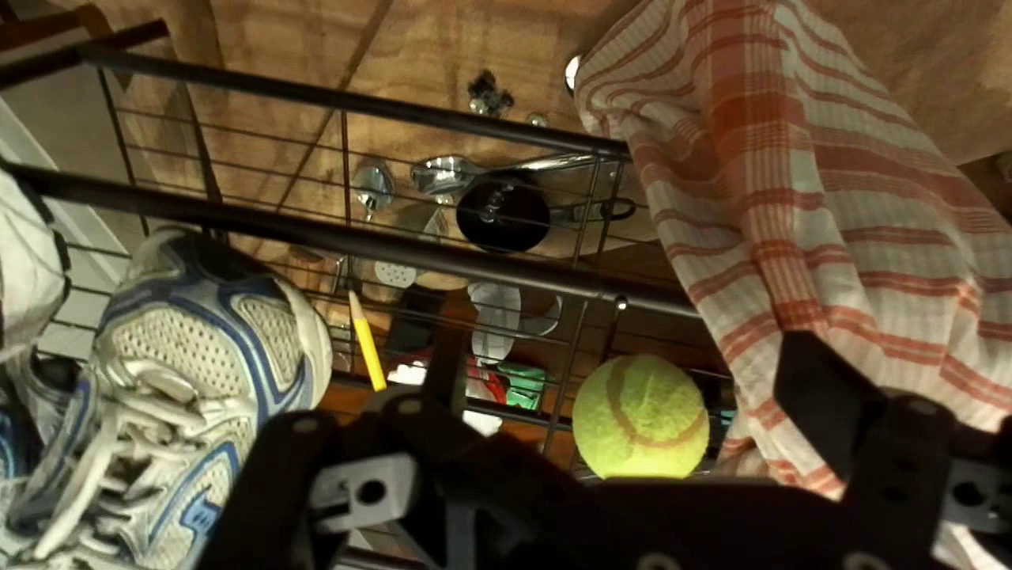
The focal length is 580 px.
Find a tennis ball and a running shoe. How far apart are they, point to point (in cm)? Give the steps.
Tennis ball: pixel (640, 416), depth ~ 25.2 cm
Running shoe: pixel (190, 340), depth ~ 25.2 cm
Offset in the image plane ~ 19.8 cm
Depth offset = 25.2 - 25.2 = 0.0 cm
Distance = sqrt(offset in the image plane**2 + depth offset**2) = sqrt(19.8**2 + 0.0**2) = 19.8 cm
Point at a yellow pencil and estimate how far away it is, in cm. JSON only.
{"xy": [368, 347], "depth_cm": 31.3}
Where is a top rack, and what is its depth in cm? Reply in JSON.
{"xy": [475, 262], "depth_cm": 27.1}
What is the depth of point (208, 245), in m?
0.268
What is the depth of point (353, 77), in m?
0.545
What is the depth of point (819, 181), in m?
0.269
